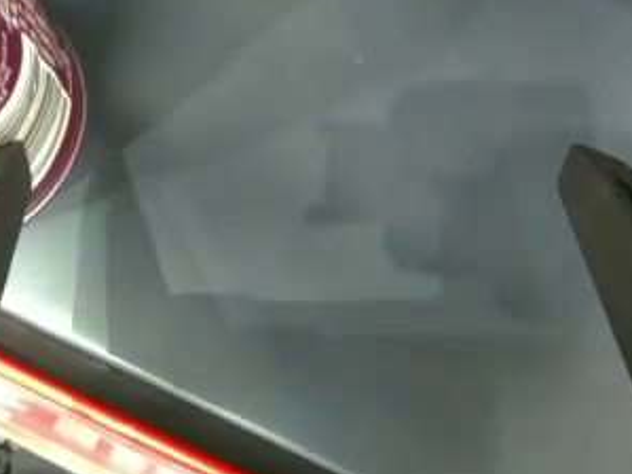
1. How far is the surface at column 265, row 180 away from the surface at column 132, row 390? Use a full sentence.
The estimated distance from the surface at column 132, row 390 to the surface at column 265, row 180 is 5.4 cm.
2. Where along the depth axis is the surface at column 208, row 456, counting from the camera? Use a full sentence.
The surface at column 208, row 456 sits 15.0 cm from the camera.
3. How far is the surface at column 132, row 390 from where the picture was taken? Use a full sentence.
The surface at column 132, row 390 lies at roughly 14.8 cm from the camera.
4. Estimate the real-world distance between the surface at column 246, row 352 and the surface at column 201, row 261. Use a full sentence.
A string stretched from the surface at column 246, row 352 to the surface at column 201, row 261 would measure 2.2 cm.
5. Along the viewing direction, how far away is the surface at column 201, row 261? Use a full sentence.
The surface at column 201, row 261 has a depth from the camera of 15.3 cm.
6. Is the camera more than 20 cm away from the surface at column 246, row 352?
No
